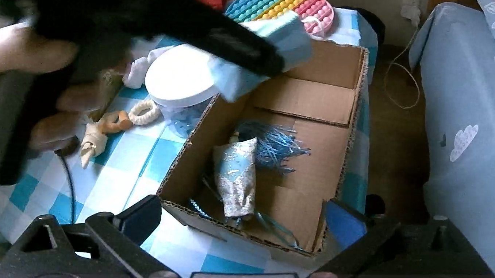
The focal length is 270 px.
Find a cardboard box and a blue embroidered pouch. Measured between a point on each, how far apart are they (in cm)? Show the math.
Cardboard box: at (327, 91), depth ~ 32.4 cm
Blue embroidered pouch: at (237, 175), depth ~ 23.9 cm
Offset in the image plane ~ 14.1 cm
Depth offset = 32.4 - 23.9 = 8.5 cm
Distance = sqrt(offset in the image plane**2 + depth offset**2) = sqrt(14.1**2 + 8.5**2) = 16.5 cm
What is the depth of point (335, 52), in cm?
28.7
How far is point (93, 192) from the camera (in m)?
0.291
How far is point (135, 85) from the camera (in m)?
0.378
